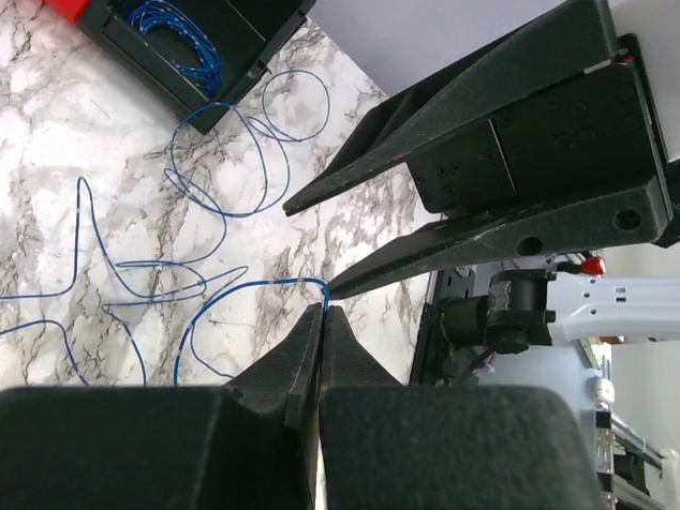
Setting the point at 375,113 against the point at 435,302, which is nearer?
the point at 375,113

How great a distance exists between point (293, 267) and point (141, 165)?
167 mm

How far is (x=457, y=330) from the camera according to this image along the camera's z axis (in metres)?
0.525

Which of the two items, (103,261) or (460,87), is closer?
(460,87)

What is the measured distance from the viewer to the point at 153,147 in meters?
0.366

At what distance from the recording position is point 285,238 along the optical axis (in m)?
0.433

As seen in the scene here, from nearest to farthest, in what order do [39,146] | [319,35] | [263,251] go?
[39,146]
[263,251]
[319,35]

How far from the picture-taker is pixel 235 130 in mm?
424

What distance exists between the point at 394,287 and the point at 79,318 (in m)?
0.335

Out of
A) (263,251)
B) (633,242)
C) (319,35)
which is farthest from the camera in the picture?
(319,35)

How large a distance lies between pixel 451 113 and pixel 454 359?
1.481 feet

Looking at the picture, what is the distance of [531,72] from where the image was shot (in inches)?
5.46

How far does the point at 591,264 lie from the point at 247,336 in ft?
2.165

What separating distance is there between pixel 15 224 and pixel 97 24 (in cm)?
16.3

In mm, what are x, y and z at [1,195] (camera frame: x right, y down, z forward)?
(-233, -41, 290)

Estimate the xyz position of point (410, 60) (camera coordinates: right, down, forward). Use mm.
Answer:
(99, -273, 591)

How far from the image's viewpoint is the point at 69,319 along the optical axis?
0.298 metres

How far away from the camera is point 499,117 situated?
0.164 metres

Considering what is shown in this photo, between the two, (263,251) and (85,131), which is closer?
(85,131)

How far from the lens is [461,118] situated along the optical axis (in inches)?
5.81

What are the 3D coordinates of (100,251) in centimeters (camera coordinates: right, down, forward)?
(-18.3, -0.3, 32.1)

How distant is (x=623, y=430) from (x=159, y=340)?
903 mm

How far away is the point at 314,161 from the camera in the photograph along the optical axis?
1.584 ft
